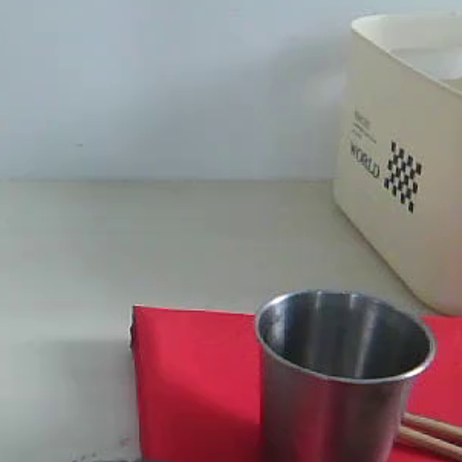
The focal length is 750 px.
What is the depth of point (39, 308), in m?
0.490
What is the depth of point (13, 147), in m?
0.648
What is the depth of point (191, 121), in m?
0.641
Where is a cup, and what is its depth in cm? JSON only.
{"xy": [343, 357], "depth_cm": 35.8}
